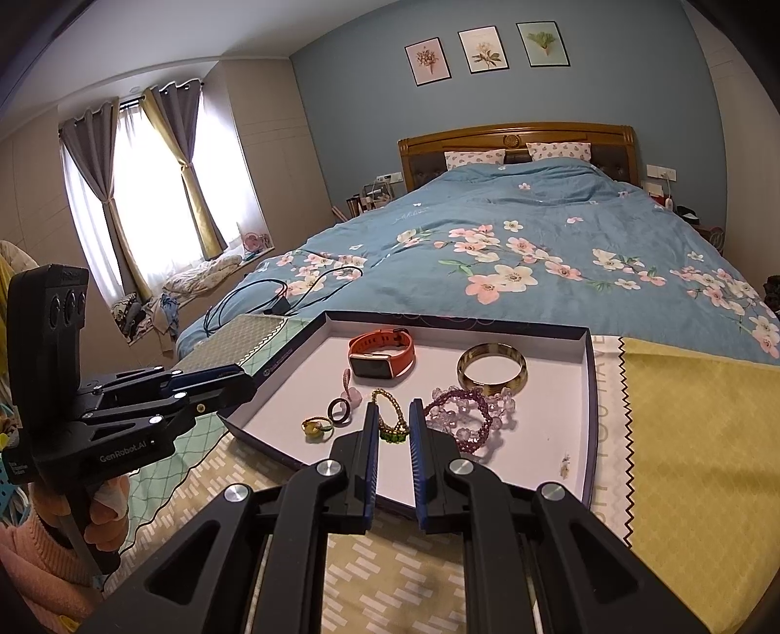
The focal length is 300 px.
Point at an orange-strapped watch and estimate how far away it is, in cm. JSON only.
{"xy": [366, 364], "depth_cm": 27.3}
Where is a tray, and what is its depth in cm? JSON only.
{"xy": [548, 441], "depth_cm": 18.0}
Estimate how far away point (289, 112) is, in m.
2.110
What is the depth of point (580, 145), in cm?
129.9
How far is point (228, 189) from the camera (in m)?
2.140
